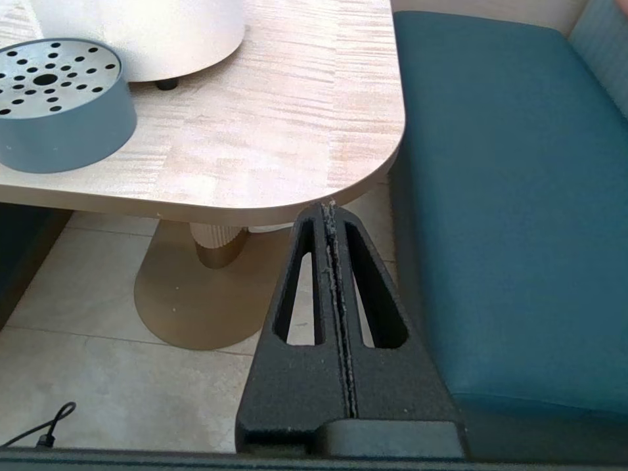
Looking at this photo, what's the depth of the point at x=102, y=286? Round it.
105 cm
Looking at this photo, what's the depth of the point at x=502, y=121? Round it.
85 cm
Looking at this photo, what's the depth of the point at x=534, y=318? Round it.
58 cm
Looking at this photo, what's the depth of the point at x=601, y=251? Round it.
66 cm
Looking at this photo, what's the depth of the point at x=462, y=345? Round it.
55 cm
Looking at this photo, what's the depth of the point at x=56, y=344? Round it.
94 cm
